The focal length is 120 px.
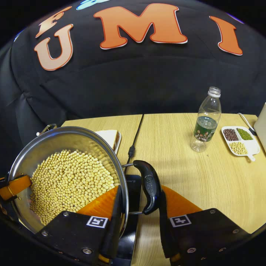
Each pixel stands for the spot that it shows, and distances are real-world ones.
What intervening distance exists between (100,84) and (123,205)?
0.513m

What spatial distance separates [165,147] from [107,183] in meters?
0.229

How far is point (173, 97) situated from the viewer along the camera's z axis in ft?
1.591

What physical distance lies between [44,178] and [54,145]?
9.1cm

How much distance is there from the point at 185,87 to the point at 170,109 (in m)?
0.145

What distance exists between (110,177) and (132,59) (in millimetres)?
450

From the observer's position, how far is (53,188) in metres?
0.174

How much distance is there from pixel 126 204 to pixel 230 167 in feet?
1.096

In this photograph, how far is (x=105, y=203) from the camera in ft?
0.312

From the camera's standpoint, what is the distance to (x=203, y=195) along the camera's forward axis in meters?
0.211

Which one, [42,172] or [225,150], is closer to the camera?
[42,172]

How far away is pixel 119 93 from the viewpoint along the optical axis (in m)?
0.503

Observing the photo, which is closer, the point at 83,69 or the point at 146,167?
the point at 146,167

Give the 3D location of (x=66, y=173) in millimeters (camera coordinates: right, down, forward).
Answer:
(-135, 92, 197)

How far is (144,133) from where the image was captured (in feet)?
1.356

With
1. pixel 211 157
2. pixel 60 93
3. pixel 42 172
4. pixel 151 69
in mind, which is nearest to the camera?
pixel 42 172

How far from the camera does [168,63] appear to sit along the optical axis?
36.9 cm

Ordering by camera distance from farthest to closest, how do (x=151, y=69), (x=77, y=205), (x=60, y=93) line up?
(x=60, y=93) > (x=151, y=69) > (x=77, y=205)

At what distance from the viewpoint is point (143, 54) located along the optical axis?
1.149ft

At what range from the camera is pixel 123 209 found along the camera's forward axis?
0.320 feet

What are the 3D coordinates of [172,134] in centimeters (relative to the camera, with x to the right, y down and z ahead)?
(13.6, 0.5, 39.1)

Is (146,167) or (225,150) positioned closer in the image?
(146,167)

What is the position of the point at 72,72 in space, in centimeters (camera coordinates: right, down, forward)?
(-27.6, -31.2, 40.9)
